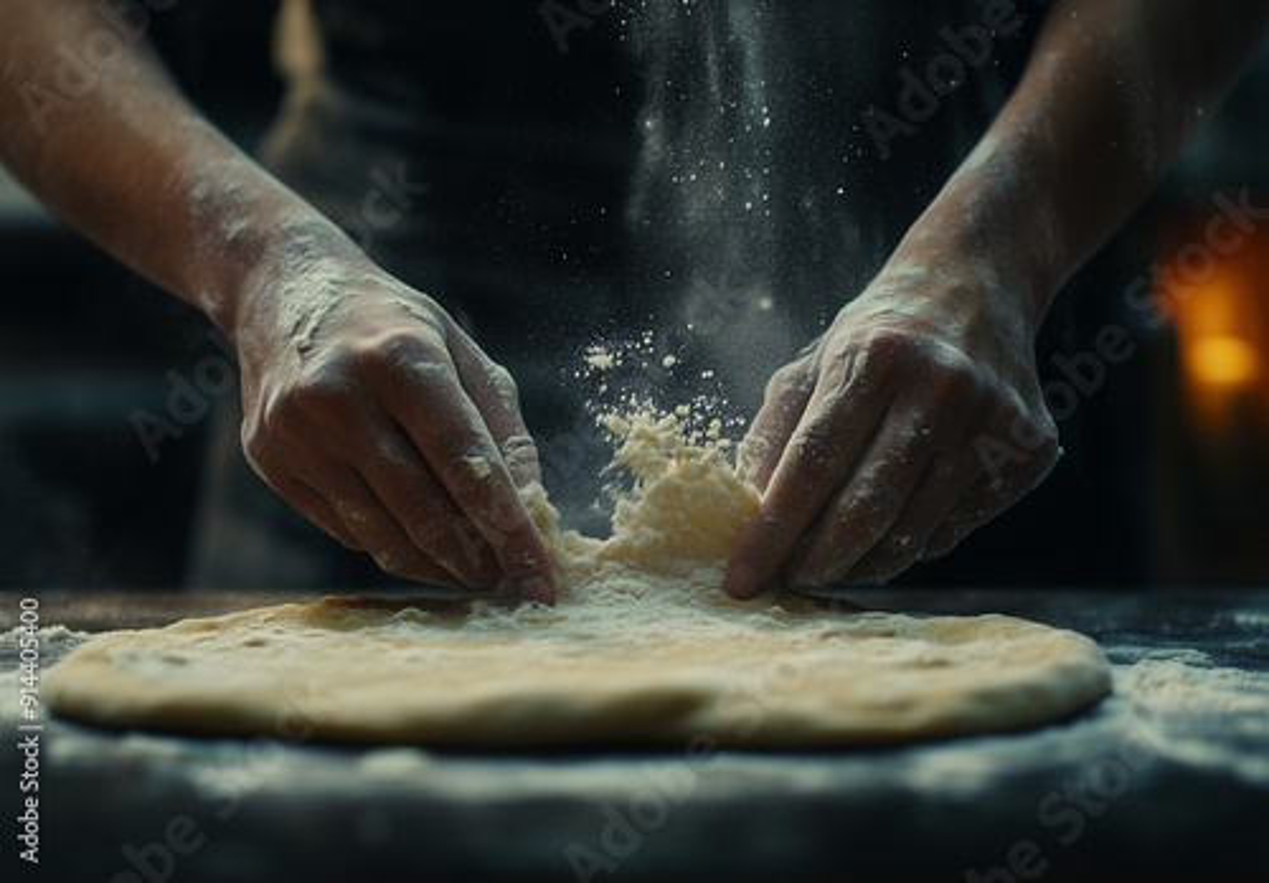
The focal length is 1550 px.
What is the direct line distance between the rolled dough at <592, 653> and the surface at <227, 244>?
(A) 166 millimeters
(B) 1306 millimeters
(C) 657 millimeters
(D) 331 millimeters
(D)

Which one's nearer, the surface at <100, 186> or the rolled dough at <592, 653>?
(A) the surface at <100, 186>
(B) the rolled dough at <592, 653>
(B)

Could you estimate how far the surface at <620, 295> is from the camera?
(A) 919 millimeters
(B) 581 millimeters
(A)

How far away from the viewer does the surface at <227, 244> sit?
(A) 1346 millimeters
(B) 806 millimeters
(B)

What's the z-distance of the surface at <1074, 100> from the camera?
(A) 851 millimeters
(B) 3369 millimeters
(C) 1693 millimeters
(A)

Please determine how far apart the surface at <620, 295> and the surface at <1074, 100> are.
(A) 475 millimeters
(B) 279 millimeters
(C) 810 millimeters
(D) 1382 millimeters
(B)

